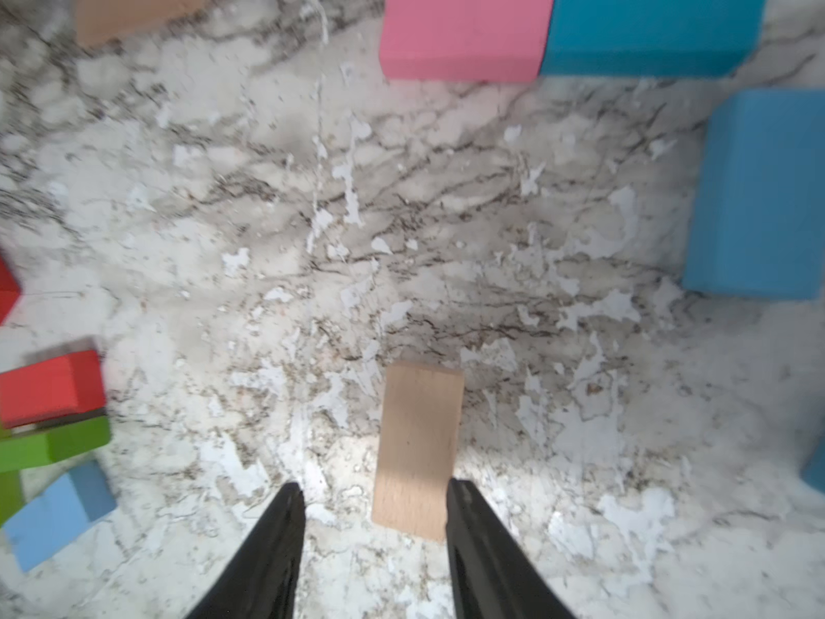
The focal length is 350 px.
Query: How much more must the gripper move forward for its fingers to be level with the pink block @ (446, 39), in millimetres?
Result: 94 millimetres
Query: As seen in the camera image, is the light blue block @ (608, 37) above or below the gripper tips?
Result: Above
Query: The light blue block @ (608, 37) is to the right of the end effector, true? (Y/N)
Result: Y
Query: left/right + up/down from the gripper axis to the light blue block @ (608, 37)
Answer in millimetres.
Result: Right 79 millimetres and up 112 millimetres
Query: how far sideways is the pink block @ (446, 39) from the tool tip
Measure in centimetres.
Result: Right 3 centimetres
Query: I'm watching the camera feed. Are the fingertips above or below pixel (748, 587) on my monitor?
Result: Above
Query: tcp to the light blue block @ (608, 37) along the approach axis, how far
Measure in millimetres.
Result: 79 millimetres
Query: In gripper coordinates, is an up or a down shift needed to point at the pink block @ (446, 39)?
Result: Up
